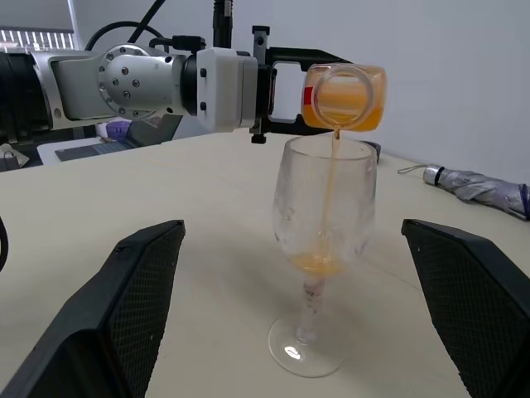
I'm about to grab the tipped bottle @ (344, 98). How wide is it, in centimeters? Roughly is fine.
5 cm
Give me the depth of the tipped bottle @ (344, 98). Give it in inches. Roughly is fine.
8 in
